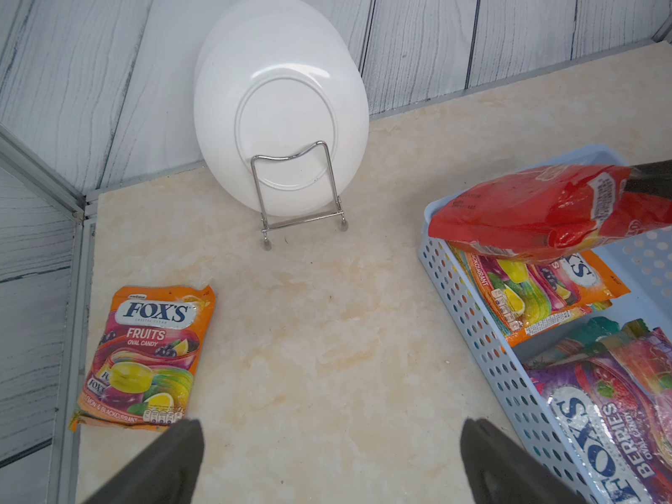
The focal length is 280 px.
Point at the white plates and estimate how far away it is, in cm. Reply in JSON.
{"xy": [281, 109], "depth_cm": 29.3}
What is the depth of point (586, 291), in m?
0.295
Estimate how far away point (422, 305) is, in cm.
35.5
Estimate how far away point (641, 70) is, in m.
0.523
